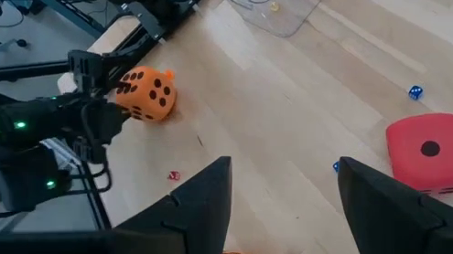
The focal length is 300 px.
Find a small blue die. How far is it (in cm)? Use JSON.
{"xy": [415, 91], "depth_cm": 40.7}
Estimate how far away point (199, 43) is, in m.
0.625
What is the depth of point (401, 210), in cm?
6.8
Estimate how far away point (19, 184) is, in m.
0.355
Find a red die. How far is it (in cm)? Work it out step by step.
Location: (432, 153)
Endpoints: (426, 114), (438, 192)
Apparent span = sqrt((438 - 426)^2 + (192 - 114)^2) = 79 px
True span: about 8.4 cm
Depth = focal length * true span / apparent span = 300 * 8.4 / 79 = 31.9 cm
